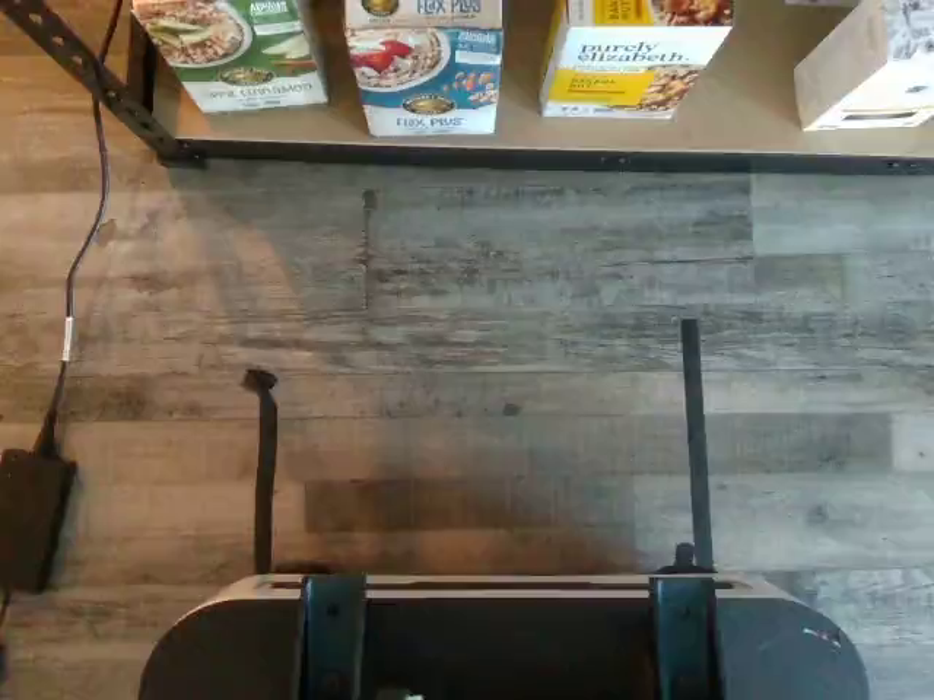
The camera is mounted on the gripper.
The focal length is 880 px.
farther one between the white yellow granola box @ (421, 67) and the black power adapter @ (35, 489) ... The black power adapter
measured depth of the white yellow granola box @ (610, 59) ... 751 mm
